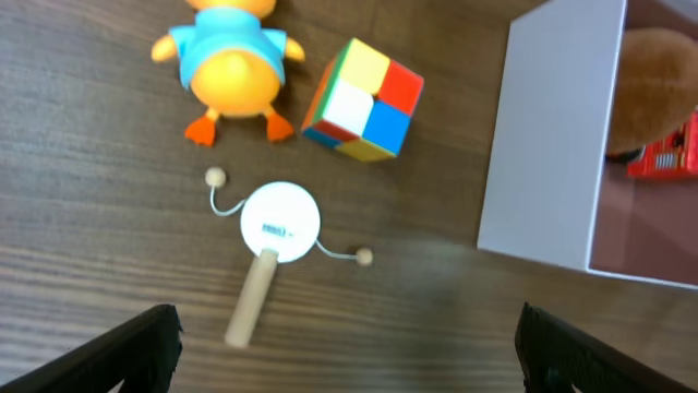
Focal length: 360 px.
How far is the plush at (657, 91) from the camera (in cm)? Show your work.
Actual size ≈ 7.8 cm
Edge pixels: (650, 142), (666, 30)
Size in pixels = √((666 − 650)² + (142 − 30)²) = 113 px
Depth = focal length × actual size / size in pixels = 360 × 7.8 / 113 = 24.8 cm
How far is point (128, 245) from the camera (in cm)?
20.1
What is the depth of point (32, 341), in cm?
18.6
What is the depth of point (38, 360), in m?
0.187
